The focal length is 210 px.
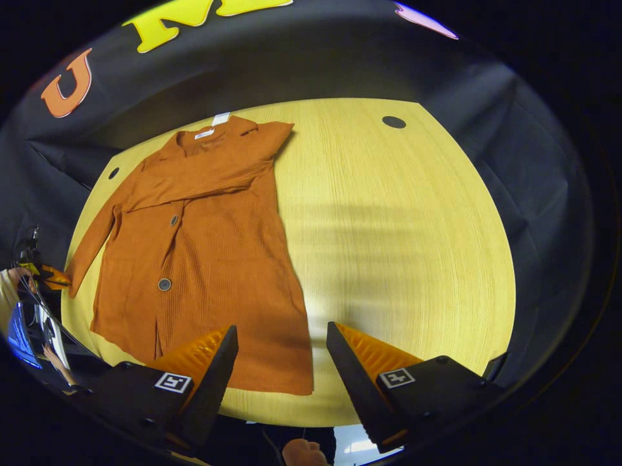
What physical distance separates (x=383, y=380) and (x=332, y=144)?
0.413 m

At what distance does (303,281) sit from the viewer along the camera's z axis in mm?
265

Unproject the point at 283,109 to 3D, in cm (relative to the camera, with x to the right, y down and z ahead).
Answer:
(-5.9, -37.3, 45.8)

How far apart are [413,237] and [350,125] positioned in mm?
308

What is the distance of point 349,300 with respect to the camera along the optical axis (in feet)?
0.815

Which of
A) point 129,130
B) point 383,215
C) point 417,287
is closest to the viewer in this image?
point 417,287

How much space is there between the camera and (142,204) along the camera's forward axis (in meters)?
0.338

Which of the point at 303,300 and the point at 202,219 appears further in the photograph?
the point at 202,219

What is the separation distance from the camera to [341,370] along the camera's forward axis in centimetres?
10.3

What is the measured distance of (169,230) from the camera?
0.956ft

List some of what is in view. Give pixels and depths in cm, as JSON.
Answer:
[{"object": "orange ribbed cardigan", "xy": [215, 259], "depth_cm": 27.5}, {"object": "pale wooden table", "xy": [395, 259], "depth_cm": 26.6}]

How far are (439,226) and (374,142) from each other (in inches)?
8.74

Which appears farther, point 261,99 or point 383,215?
point 261,99

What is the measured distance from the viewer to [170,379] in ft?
0.166

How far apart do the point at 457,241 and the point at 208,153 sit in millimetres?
510

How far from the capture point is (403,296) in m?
0.243

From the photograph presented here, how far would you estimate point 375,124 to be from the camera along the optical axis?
0.400 meters

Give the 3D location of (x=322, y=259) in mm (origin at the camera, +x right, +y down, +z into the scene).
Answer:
(16, 40, 277)
